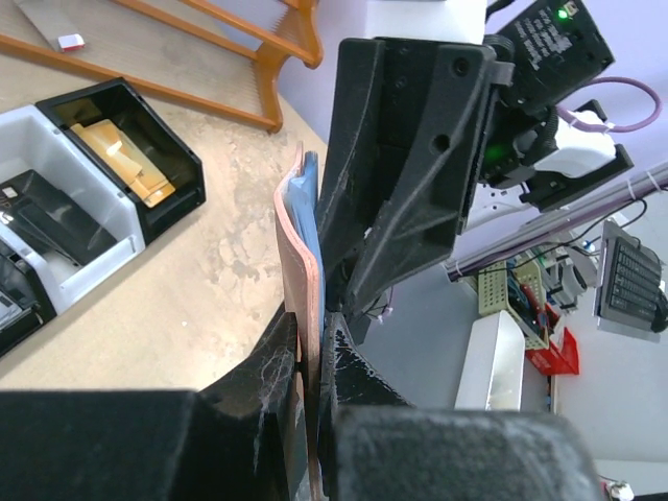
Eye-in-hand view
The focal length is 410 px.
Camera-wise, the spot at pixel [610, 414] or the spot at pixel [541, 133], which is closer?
The spot at pixel [541, 133].
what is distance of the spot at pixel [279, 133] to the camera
About 79.9 cm.
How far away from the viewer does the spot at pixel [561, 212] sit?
About 84.0 cm.
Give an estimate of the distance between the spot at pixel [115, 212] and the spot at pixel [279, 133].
About 41.6 cm.
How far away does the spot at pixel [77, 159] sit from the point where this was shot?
About 42.9 cm.
